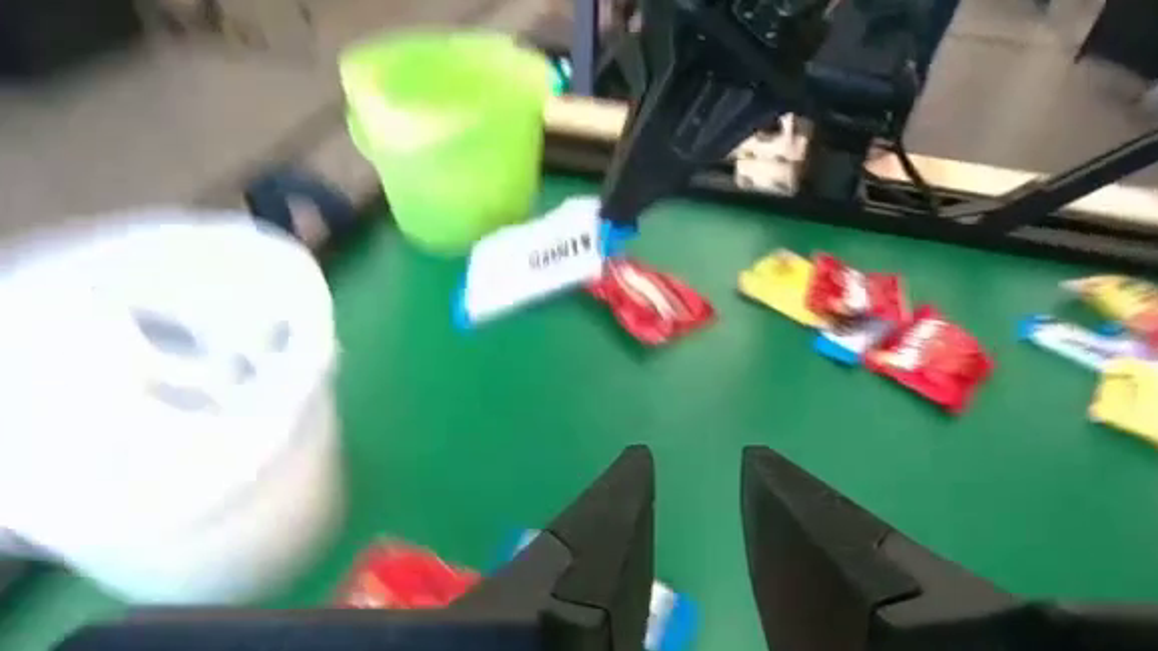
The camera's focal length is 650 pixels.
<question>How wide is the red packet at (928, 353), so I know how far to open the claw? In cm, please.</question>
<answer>Somewhere near 6.4 cm.</answer>
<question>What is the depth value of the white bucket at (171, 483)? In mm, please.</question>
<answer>The white bucket at (171, 483) sits about 216 mm away.</answer>
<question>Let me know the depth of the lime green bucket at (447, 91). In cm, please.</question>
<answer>52.4 cm or so.</answer>
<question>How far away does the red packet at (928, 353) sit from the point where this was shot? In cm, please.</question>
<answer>It's roughly 43.9 cm from the lens.</answer>
